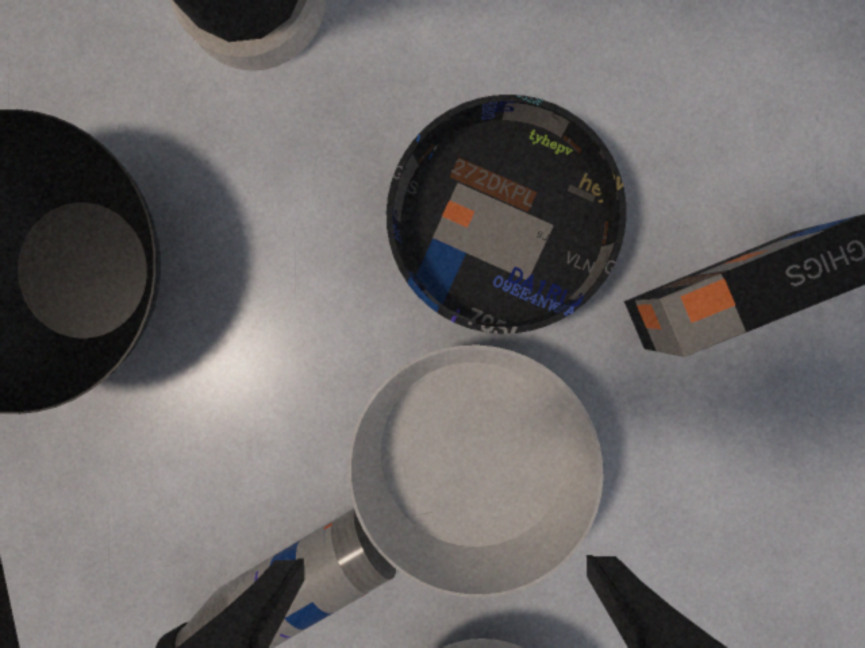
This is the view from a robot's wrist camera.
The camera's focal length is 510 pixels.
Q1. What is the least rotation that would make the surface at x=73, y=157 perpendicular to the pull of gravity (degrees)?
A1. 52 degrees.

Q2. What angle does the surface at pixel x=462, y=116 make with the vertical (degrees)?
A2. 4 degrees.

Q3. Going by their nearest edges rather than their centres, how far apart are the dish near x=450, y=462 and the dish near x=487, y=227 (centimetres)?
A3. 0.8cm.

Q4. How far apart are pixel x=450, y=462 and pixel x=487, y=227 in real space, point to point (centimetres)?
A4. 14.2cm.

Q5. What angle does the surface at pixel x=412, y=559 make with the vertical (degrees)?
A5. 16 degrees.

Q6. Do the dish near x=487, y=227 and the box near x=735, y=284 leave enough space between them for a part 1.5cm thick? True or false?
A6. True.

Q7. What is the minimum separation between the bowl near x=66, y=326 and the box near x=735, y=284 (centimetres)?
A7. 25.3cm.

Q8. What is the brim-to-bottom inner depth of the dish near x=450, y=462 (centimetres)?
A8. 3.3cm.

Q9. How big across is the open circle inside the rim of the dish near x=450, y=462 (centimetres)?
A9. 13.3cm.

